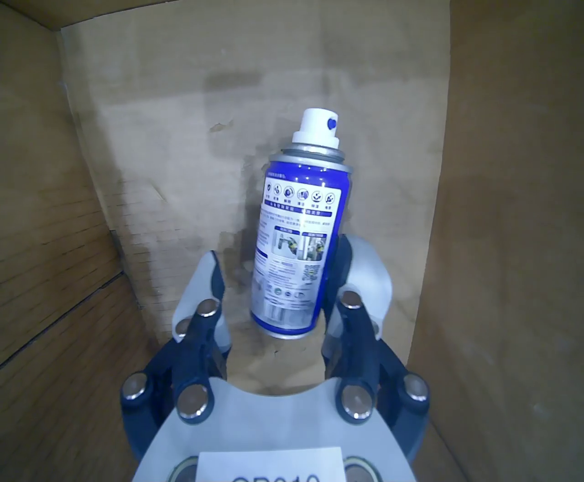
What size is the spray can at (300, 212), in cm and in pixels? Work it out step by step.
True size ≈ 11.0 cm
Opposite edges: (274, 336), (323, 109)
Apparent size = √((323 - 274)² + (336 - 109)²) = 232 px
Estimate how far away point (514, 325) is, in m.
0.10
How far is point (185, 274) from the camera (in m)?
0.16
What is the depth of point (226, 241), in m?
0.15
